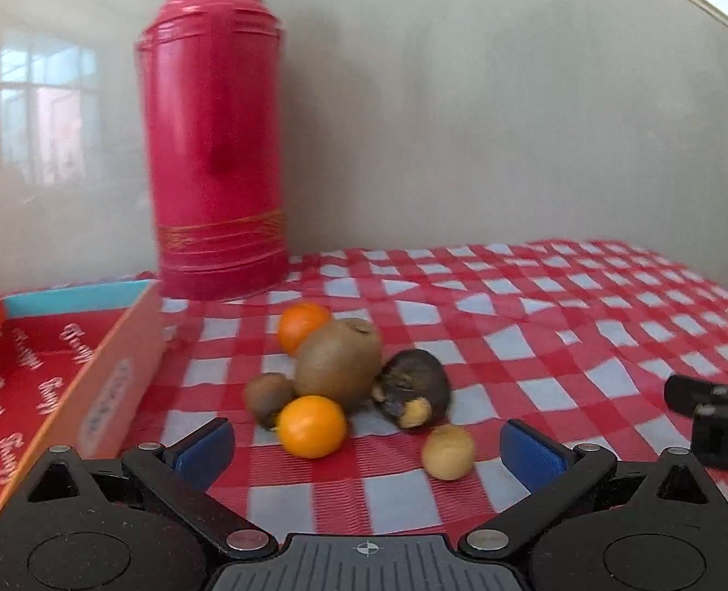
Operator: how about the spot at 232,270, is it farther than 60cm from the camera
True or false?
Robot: False.
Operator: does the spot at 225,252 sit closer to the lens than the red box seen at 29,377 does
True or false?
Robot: False.
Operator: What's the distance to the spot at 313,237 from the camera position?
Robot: 52.7cm.
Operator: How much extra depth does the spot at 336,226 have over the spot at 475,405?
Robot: 30.0cm.
